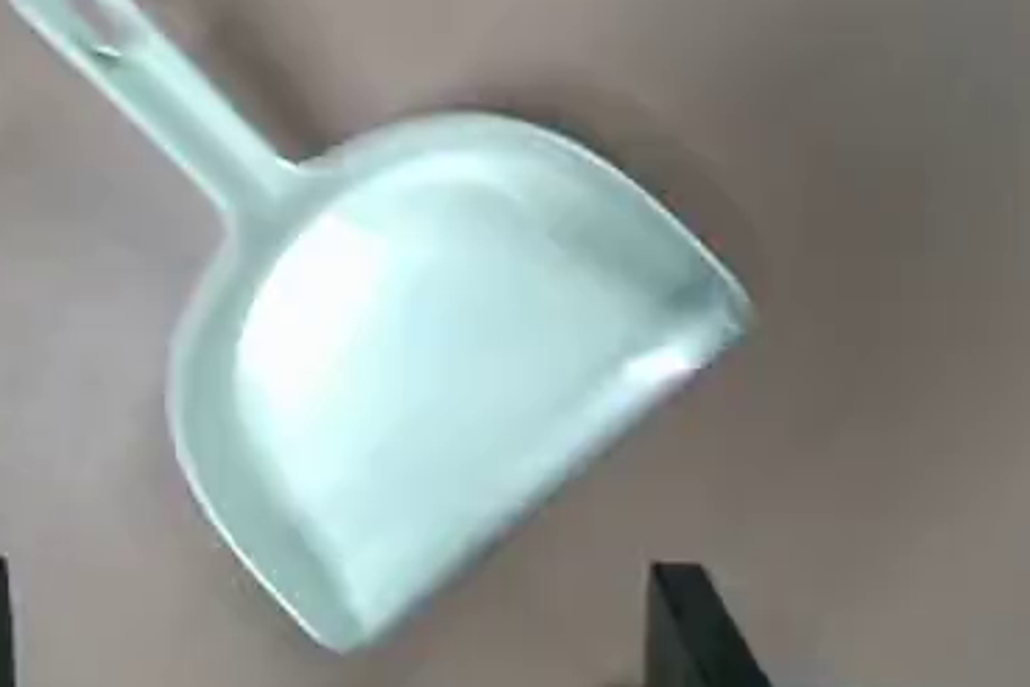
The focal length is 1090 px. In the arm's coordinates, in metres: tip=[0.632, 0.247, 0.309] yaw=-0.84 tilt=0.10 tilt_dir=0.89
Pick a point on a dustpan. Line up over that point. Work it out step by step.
Dustpan: pixel (420, 356)
Where the gripper would land: (397, 324)
Error right in the image ≈ 0.010 m
Error up in the image ≈ -0.014 m
Image right, in the arm's axes = (cos(yaw), sin(yaw)) = (cos(-0.84), sin(-0.84)) = (0.667, -0.745)
Image up, in the arm's axes = (-sin(yaw), cos(yaw)) = (0.745, 0.667)
Move = error right × image right + error up × image up = 0.010 × (0.667, -0.745) + (-0.014) × (0.745, 0.667) = (-0.004, -0.017) m
New position = tip + move = (0.632, 0.247) + (-0.004, -0.017) = (0.628, 0.230) m
Distance to move = √((-0.004)² + (-0.017)²) = 0.017 m
Lined up already (within 0.02 m)? 0.017 < 0.02, so yes
